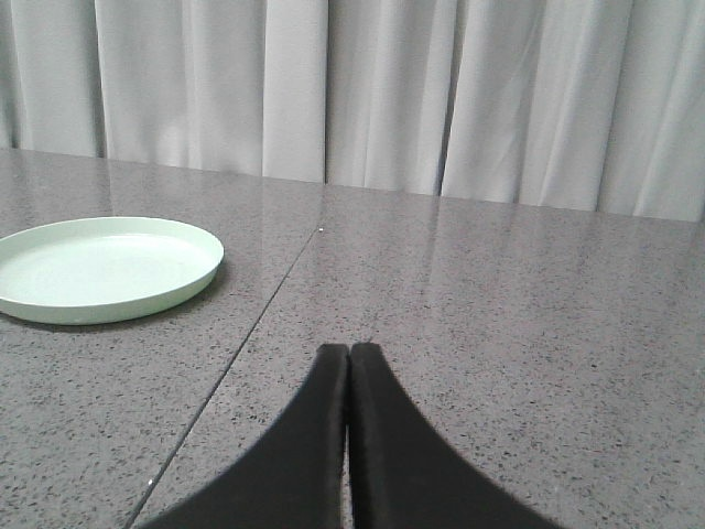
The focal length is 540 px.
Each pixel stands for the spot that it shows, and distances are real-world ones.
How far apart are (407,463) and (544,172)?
71.2 centimetres

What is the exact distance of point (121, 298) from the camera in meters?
0.376

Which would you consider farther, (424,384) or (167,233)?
(167,233)

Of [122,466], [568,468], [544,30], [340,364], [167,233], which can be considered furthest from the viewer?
[544,30]

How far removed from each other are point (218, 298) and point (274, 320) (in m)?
0.051

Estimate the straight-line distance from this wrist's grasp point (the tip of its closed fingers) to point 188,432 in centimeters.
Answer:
16.2

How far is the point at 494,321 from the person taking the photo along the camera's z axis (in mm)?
392

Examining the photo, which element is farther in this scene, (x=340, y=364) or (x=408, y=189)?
(x=408, y=189)

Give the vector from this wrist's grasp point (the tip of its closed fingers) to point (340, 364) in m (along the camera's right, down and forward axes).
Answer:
(-0.002, -0.007, -0.017)

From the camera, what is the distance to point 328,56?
0.712 metres

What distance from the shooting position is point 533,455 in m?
0.261

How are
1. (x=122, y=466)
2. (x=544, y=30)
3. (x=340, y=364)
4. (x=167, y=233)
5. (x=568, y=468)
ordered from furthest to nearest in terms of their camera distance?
(x=544, y=30) → (x=167, y=233) → (x=568, y=468) → (x=122, y=466) → (x=340, y=364)

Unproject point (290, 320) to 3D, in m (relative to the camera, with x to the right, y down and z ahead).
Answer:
(-0.041, 0.050, 0.364)

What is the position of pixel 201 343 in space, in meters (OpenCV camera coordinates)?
(-0.090, 0.059, 0.327)

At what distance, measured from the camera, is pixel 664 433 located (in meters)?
0.289

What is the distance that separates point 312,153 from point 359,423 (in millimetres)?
674

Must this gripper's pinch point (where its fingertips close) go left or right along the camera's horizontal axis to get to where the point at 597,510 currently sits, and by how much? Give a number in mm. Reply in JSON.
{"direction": "right", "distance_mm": 106}

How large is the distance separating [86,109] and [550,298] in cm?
67.4

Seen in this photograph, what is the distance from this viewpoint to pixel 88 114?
2.555 ft

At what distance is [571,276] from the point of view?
1.621ft

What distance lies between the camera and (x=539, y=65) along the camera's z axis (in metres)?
0.691

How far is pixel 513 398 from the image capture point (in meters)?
0.304

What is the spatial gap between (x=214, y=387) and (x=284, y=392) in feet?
0.122

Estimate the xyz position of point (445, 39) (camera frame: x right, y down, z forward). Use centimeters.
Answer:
(11.8, -25.8, 68.1)

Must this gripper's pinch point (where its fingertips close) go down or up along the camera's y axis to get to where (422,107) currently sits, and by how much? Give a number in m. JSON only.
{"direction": "up", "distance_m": 0.212}

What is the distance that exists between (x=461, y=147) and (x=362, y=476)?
676 mm

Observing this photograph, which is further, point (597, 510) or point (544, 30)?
point (544, 30)
